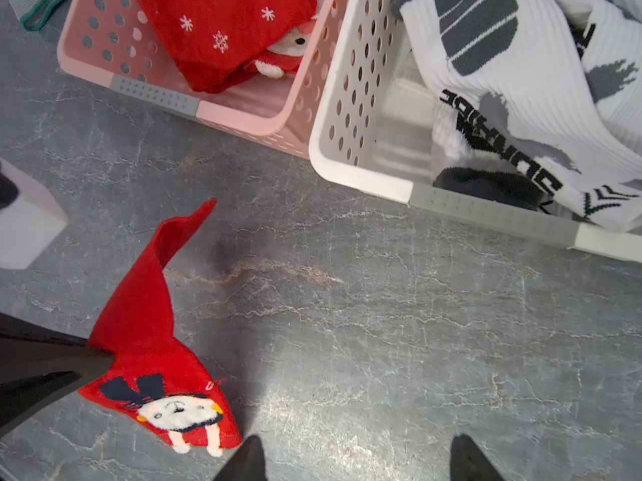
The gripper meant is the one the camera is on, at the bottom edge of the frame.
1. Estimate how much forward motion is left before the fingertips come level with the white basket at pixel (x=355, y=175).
roughly 0.125 meters
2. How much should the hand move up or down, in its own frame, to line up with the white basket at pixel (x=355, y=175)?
up 0.047 meters
